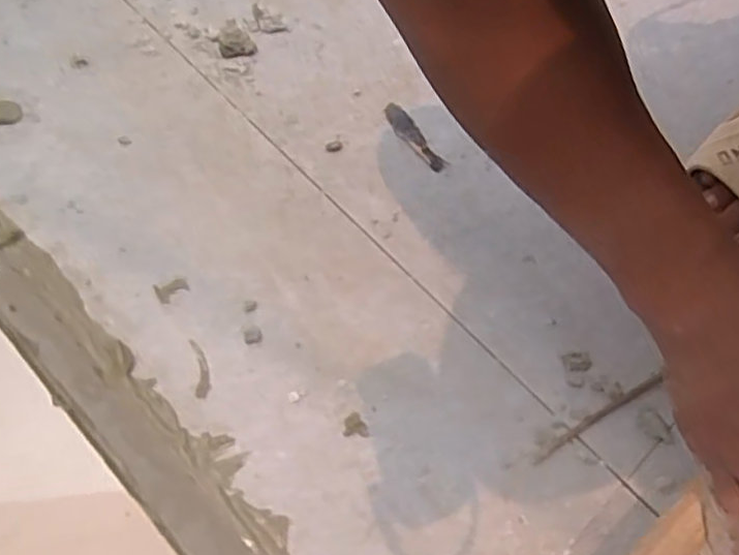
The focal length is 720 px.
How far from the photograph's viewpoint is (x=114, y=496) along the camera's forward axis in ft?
1.283

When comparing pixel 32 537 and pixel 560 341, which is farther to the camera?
pixel 560 341

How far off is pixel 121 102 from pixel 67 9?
0.298 feet

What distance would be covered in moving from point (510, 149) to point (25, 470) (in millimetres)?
296

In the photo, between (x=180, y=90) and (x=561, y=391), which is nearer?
(x=561, y=391)

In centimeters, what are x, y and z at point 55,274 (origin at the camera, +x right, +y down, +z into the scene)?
(-21.6, -0.4, 52.8)

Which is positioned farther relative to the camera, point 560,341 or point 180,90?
point 180,90

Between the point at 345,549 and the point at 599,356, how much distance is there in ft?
0.664

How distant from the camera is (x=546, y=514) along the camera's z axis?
45.6cm

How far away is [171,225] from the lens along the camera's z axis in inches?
20.83

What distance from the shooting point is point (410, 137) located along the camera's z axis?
528 millimetres

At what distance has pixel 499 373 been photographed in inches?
18.76

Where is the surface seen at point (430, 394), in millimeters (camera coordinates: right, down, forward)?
(41, 76, 480)

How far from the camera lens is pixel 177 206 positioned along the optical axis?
0.532 metres

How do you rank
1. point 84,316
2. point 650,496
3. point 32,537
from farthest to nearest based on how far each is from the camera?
point 84,316 > point 650,496 > point 32,537

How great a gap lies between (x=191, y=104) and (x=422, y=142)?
17.7 cm

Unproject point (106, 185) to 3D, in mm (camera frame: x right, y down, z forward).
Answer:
(-188, -68, 540)

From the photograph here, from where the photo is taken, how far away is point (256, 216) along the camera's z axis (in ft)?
1.714

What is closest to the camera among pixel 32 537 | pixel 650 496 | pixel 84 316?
pixel 32 537

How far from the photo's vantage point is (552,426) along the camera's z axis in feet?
1.527

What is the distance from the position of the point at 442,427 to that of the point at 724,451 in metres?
0.185

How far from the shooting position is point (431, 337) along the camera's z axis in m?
0.489

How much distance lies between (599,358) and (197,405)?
0.268 m
